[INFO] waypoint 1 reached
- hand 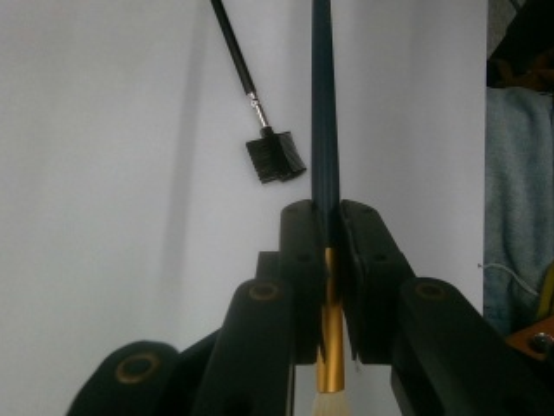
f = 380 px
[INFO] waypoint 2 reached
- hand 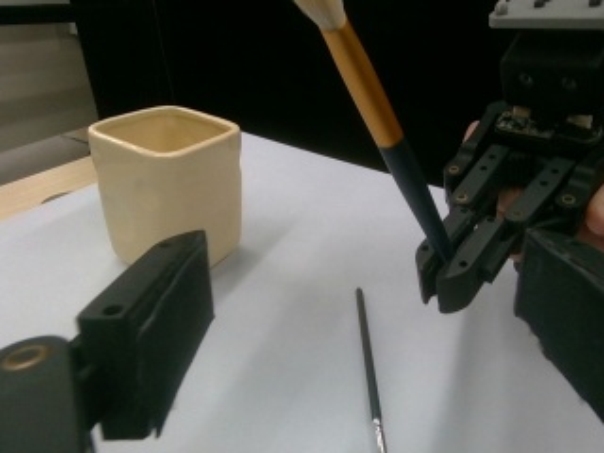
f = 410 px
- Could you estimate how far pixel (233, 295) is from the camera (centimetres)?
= 31.3
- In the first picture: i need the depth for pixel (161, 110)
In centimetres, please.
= 19.2
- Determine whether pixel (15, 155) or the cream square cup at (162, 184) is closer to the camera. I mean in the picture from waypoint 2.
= cream square cup at (162, 184)
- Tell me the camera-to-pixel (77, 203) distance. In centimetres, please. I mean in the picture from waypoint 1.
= 17.8
